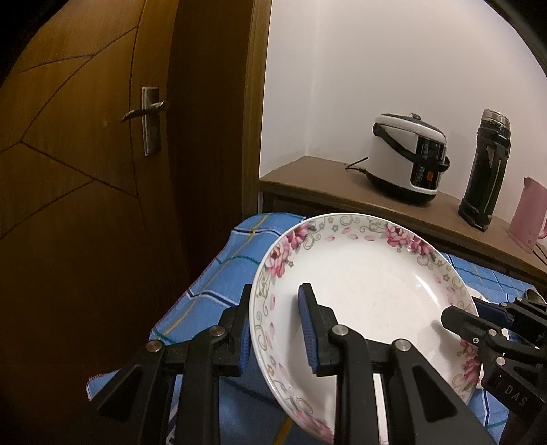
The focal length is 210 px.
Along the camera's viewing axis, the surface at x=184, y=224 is 50.8 cm out.
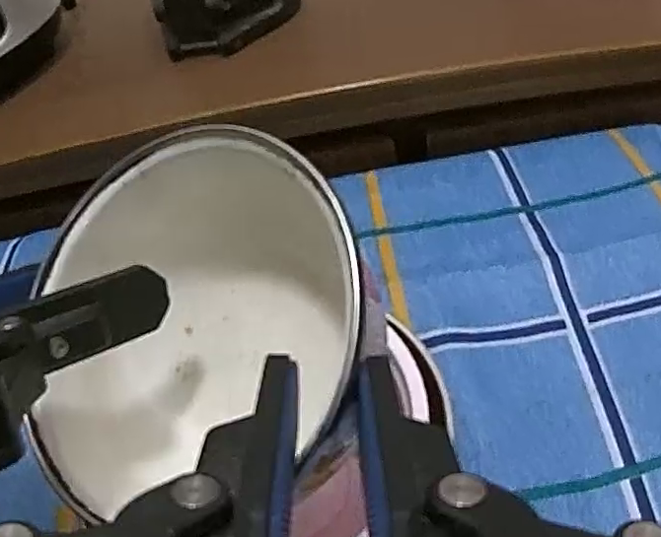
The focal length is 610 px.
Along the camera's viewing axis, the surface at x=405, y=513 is 7.7 cm out.
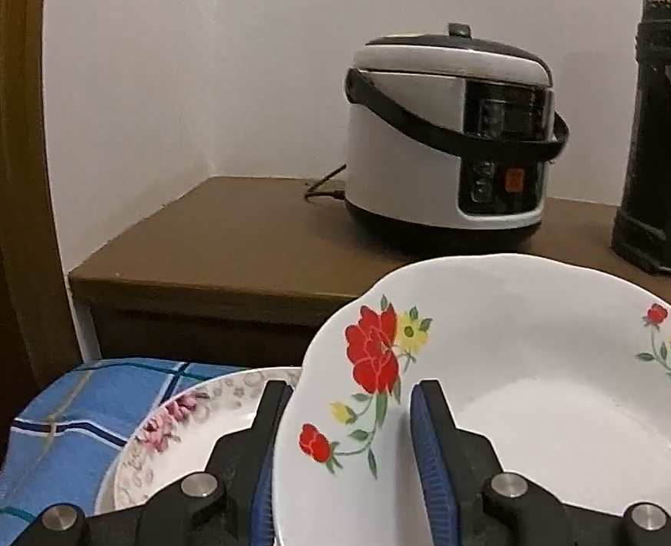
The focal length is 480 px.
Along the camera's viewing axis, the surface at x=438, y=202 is 39.0 cm out.
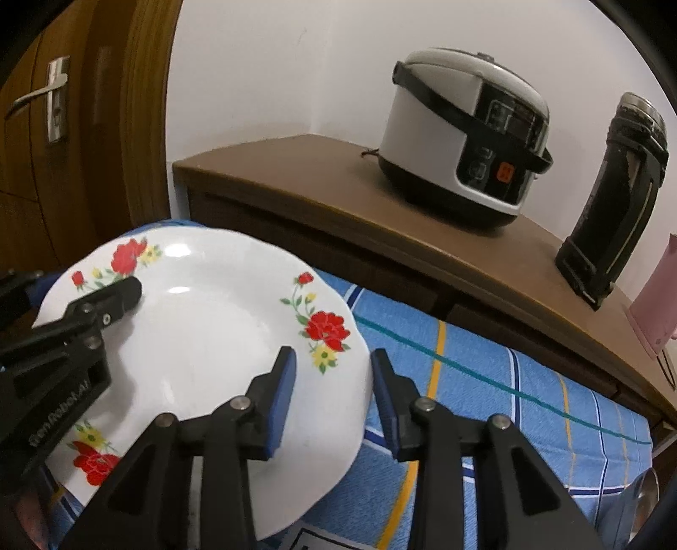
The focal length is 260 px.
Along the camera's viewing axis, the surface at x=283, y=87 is 37.4 cm out.
